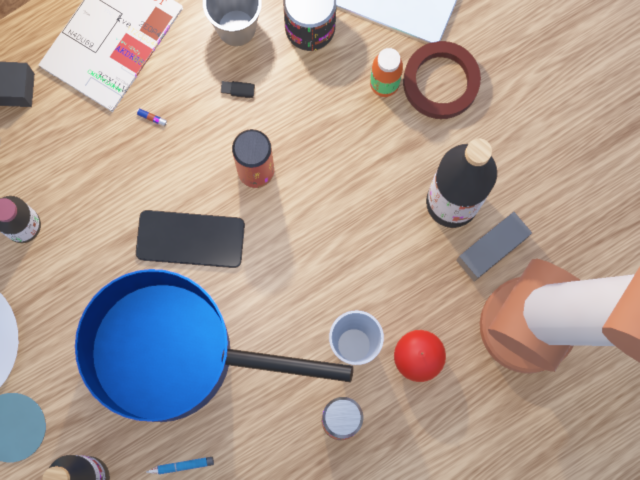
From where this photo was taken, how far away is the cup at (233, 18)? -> Roughly 6.2 feet
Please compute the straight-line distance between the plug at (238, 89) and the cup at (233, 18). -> Roughly 0.4 feet
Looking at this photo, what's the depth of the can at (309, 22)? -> Roughly 5.8 feet
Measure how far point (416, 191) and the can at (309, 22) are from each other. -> Roughly 0.9 feet
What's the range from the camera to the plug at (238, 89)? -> Roughly 6.1 feet
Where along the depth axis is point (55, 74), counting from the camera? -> Roughly 6.1 feet
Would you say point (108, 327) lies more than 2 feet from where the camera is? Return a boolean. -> True
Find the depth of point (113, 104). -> Roughly 6.1 feet
